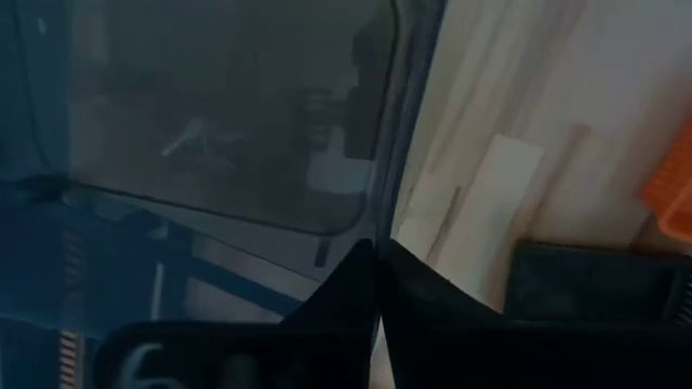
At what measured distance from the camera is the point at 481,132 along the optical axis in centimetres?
28.5

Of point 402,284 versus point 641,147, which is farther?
point 641,147

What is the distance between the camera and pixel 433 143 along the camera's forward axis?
29.5 centimetres

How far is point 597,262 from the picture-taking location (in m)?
0.291

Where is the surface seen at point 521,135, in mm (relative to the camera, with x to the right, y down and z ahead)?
(139, -50, 279)

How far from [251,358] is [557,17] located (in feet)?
1.008

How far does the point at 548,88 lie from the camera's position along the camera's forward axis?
26.5 cm

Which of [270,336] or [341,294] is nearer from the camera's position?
[270,336]

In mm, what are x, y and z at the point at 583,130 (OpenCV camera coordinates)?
(182, -53, 268)

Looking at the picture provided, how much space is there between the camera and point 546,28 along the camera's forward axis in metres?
0.254

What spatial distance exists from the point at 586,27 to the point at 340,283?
0.284m

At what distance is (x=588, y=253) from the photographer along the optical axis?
0.289 meters

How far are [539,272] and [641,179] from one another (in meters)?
0.107

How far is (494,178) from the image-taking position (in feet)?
0.962

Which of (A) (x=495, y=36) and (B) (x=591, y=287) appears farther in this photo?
(B) (x=591, y=287)

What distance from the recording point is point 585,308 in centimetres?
30.7

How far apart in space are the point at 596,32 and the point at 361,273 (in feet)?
0.914
